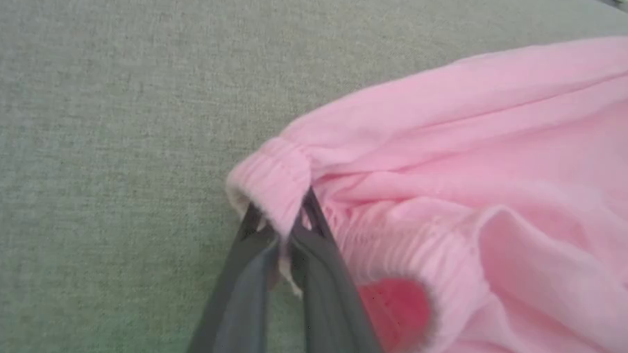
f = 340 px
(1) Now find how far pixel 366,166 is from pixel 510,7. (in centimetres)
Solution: The distance separating pixel 510,7 and pixel 366,166 is roughly 21.8 centimetres.
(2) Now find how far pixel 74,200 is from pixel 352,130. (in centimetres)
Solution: The distance separating pixel 352,130 and pixel 74,200 is roughly 10.4 centimetres.
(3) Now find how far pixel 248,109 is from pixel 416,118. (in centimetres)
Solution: The distance separating pixel 416,118 and pixel 248,109 is roughly 7.3 centimetres.
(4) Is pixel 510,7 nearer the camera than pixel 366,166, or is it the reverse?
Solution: Measured from the camera, the closer of pixel 510,7 and pixel 366,166 is pixel 366,166.
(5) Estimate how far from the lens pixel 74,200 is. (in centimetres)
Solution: Relative to the camera, pixel 74,200 sits at a depth of 10.7 centimetres.
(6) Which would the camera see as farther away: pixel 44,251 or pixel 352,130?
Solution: Of pixel 44,251 and pixel 352,130, the one sitting further away is pixel 352,130.
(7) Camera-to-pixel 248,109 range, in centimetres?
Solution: Along the camera's viewing axis, pixel 248,109 is 14.5 centimetres out.
